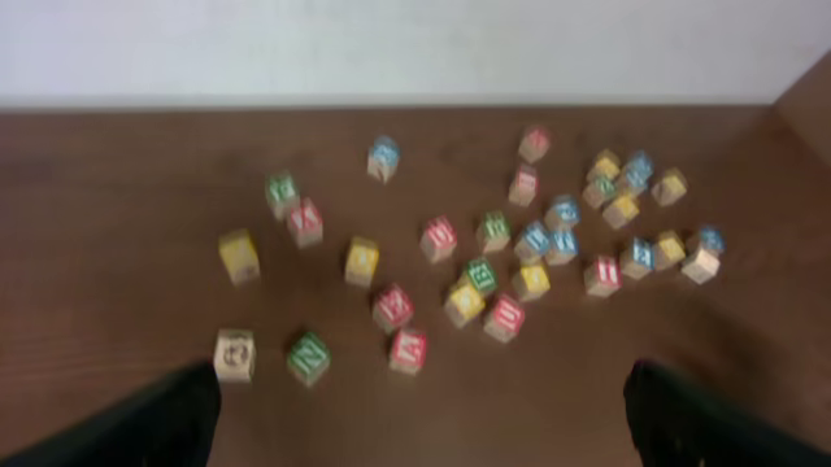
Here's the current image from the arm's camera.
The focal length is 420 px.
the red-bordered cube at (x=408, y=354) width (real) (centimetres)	3.2
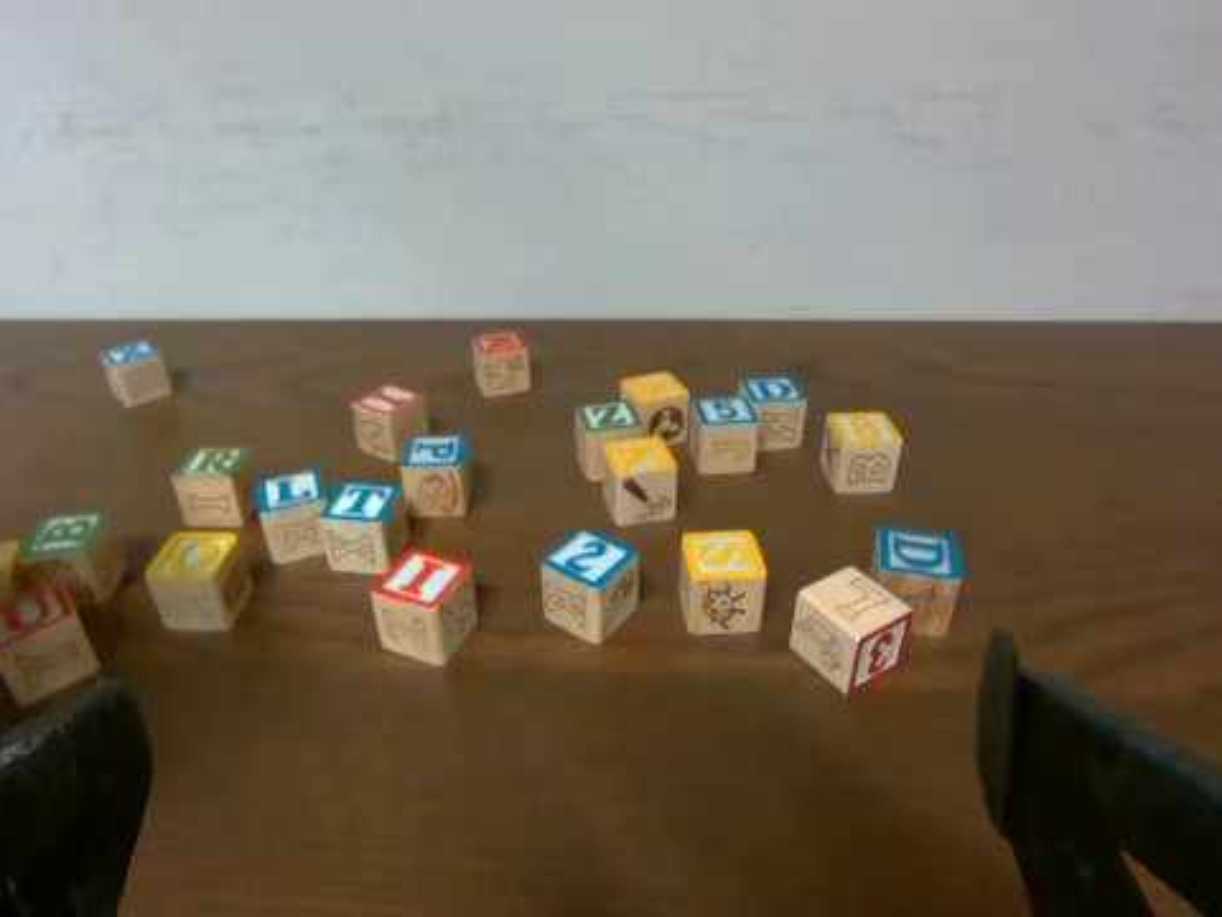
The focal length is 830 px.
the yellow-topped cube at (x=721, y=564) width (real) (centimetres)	3.2
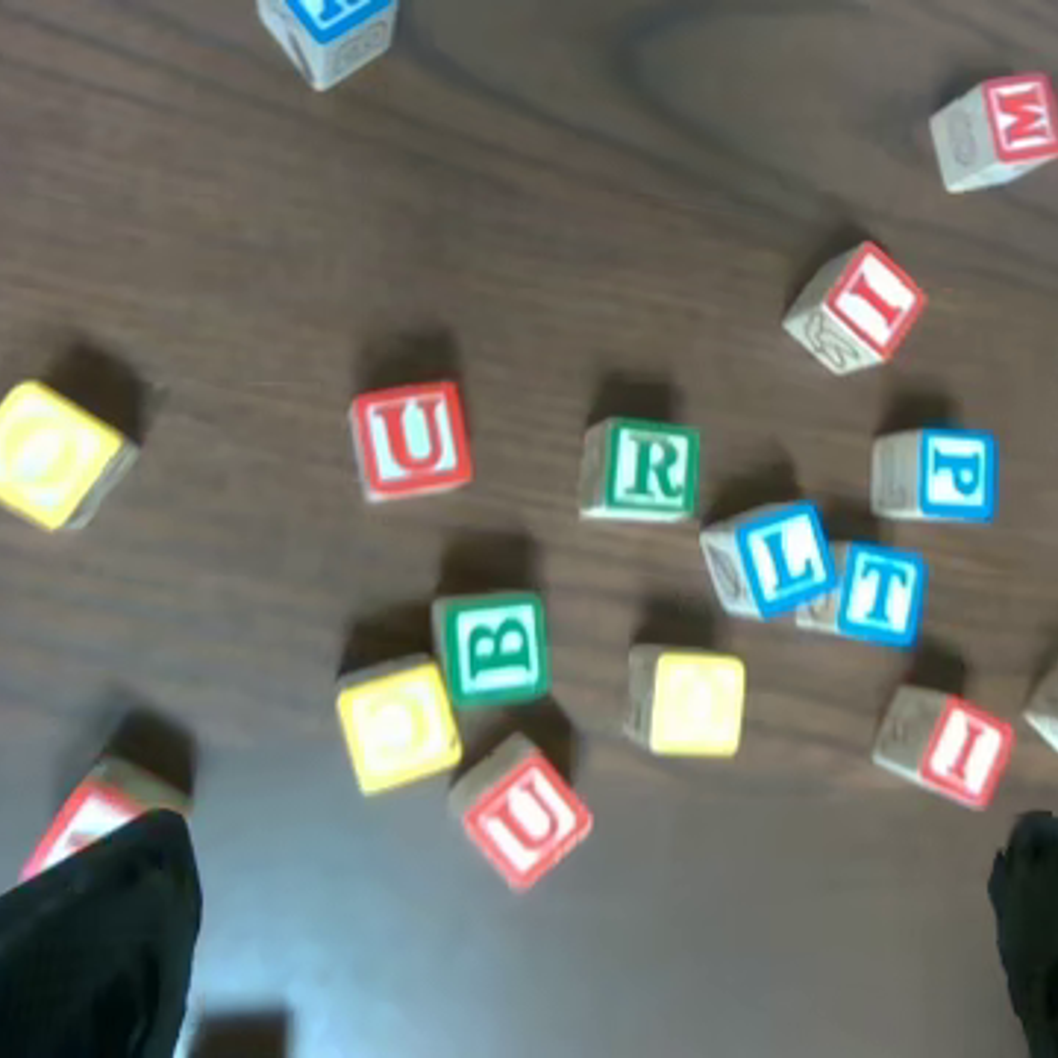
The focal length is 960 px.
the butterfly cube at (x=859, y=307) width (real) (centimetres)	4.0
